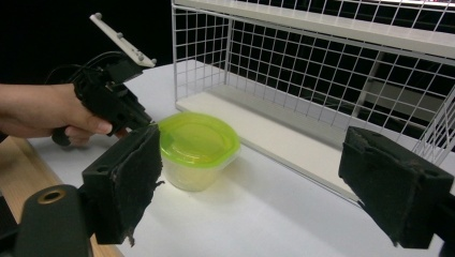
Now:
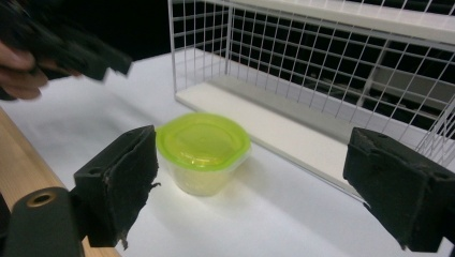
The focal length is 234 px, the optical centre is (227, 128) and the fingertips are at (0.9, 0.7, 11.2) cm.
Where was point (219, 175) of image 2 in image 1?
[209, 172]
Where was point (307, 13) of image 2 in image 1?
[303, 26]
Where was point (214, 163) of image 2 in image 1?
[204, 160]
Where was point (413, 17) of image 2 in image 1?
[402, 32]
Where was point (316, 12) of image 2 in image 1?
[311, 25]
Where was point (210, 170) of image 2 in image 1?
[201, 167]
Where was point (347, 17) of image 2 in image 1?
[340, 30]
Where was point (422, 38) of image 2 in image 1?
[410, 49]
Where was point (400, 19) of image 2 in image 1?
[390, 33]
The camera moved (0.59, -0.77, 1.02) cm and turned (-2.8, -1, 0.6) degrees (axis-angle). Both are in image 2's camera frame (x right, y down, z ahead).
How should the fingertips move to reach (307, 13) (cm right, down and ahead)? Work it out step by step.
Same point in image 1: (303, 26)
Lens distortion: small
With the camera's turn undone = (303, 26) rotated by (2.8, 1, -0.6) degrees = (308, 11)
Shift in y = 11 - 13 = -2 px, too small to triangulate
Depth ≈ 24.3 cm
Right of the camera ≈ 8.4 cm
Down from the camera ≈ -12.1 cm
From the fingertips = (right, down, depth) - fingertips = (8.4, -12.1, 24.3) - (0.9, 0.7, 11.2) = (7.5, -12.8, 13.1) cm
Would the fingertips close on that exact spot? no
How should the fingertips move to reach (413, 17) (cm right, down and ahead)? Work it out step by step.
Same point in image 1: (402, 32)
Lens distortion: small
With the camera's turn undone = (402, 32) rotated by (2.8, 1, -0.6) degrees = (411, 15)
Shift in x = 411 - 413 = -2 px, too small to triangulate
Depth ≈ 24.2 cm
Right of the camera ≈ 19.5 cm
Down from the camera ≈ -11.6 cm
From the fingertips = (right, down, depth) - fingertips = (19.5, -11.6, 24.2) - (0.9, 0.7, 11.2) = (18.6, -12.3, 13.0) cm
Would the fingertips close on that exact spot? no
